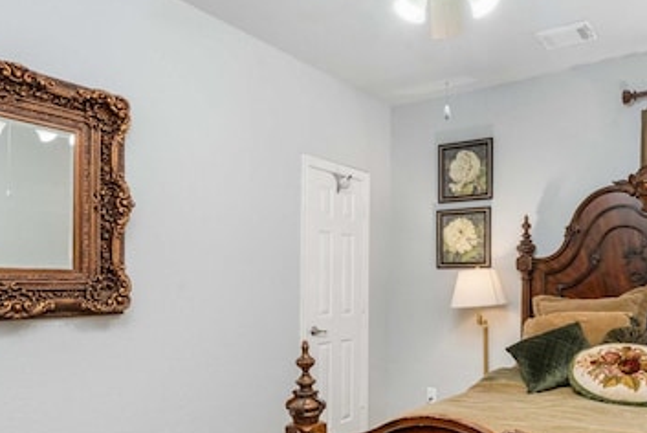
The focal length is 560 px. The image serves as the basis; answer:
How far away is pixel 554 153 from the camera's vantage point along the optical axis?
3675 millimetres

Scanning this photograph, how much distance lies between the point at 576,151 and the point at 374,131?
1.58 metres

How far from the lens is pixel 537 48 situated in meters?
3.40

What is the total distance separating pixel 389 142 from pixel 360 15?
5.14 feet

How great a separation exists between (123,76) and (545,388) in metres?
2.49

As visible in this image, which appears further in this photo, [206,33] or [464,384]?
[464,384]

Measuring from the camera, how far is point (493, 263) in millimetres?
3876

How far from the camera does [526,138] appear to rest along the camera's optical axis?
3827 millimetres

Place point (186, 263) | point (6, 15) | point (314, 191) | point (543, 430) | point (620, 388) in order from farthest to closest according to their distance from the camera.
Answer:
point (314, 191)
point (186, 263)
point (6, 15)
point (620, 388)
point (543, 430)

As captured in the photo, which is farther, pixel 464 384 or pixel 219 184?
pixel 464 384

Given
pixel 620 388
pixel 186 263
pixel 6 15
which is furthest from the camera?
pixel 186 263

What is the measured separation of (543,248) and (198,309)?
2238mm

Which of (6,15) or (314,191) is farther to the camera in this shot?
(314,191)

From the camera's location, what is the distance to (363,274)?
4252 millimetres

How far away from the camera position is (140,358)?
284cm

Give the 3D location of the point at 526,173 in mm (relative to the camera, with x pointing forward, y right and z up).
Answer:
(3799, 1434, 305)

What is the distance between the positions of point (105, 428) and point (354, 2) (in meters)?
2.41

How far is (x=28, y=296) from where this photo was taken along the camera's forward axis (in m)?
2.45

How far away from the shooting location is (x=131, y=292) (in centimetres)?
280

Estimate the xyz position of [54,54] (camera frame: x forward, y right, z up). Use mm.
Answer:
(2690, -1115, 670)

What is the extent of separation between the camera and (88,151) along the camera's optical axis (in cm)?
271

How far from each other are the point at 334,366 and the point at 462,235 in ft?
4.39

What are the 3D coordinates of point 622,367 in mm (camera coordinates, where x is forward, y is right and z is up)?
(2231, 1314, -661)
